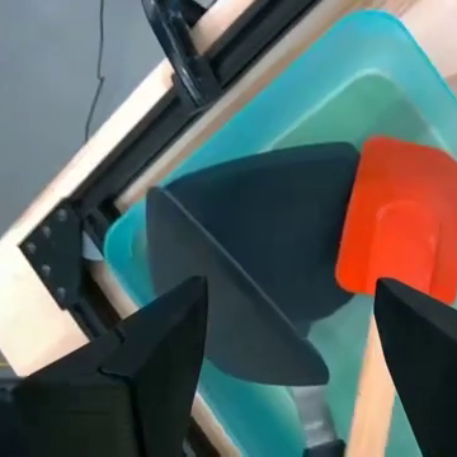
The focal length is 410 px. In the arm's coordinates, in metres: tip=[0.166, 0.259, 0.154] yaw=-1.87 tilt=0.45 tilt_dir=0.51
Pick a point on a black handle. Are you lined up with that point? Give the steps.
Black handle: at (203, 84)
Spot straight below the gripper: (346, 260)
Offset right in the picture ≈ -0.079 m
Offset up in the picture ≈ 0.098 m
Picture right, in the arm's axes = (cos(yaw), sin(yaw)) = (cos(-1.87), sin(-1.87)) = (-0.295, -0.956)
Picture up, in the arm's axes = (-sin(yaw), cos(yaw)) = (0.956, -0.295)
Move = offset right * picture right + offset up * picture up = -0.079 * (-0.295, -0.956) + 0.098 * (0.956, -0.295) = (0.117, 0.047) m
Goal = tip + move = (0.166, 0.259) + (0.117, 0.047) = (0.283, 0.306) m
Length of the move = sqrt(0.117^2 + 0.047^2) = 0.126 m
Lined up (within 0.02 m)? 0.126 >= 0.02, so no
